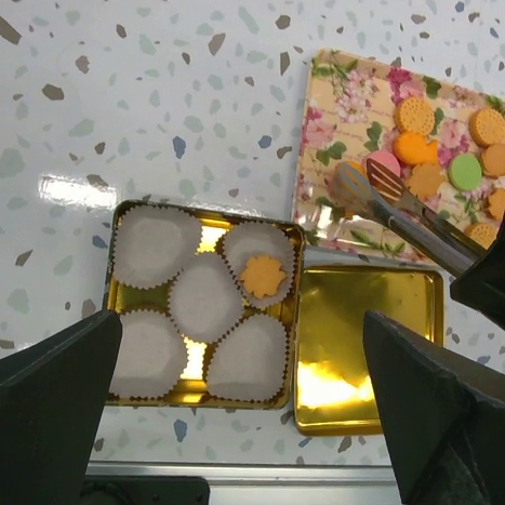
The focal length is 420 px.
(1) To set a cup down as far from the orange fish-shaped cookie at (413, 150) as possible, which side of the image should it go on, left or right?
Solution: left
(2) Ignoring the half of the frame that the orange fish-shaped cookie is missing from, which half remains to look at, right or left?
Solution: right
